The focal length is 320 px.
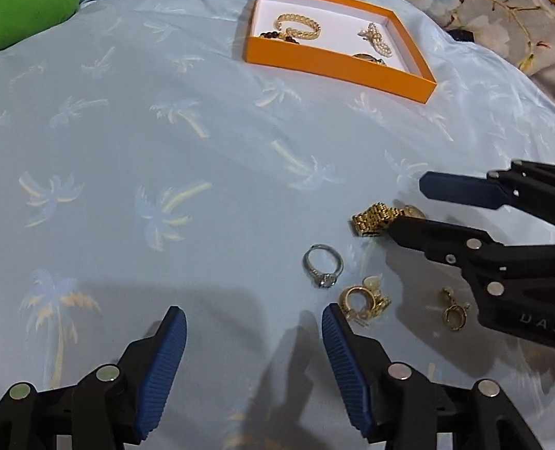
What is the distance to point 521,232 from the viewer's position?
218 millimetres

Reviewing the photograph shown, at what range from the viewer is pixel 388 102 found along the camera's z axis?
11.49 inches

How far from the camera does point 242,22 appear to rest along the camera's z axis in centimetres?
34.9

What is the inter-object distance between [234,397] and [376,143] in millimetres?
208

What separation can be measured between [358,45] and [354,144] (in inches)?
8.66

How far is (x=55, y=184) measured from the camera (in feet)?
0.51

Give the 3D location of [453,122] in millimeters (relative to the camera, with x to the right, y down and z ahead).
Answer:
(198, -114, 303)

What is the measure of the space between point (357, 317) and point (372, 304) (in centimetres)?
1.1

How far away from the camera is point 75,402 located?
5.6cm

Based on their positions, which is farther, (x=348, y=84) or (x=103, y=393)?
(x=348, y=84)

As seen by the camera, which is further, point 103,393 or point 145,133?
point 145,133

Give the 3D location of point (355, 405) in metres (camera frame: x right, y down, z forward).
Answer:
(0.022, 0.049, 0.075)

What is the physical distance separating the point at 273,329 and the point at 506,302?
9.8 centimetres

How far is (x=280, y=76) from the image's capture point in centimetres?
27.6

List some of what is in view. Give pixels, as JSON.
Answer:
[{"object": "silver ring", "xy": [323, 265]}]

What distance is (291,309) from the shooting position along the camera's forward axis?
0.467 ft

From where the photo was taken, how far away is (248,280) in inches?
5.78

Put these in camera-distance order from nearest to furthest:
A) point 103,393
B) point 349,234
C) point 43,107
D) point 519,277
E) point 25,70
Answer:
point 103,393
point 519,277
point 349,234
point 43,107
point 25,70
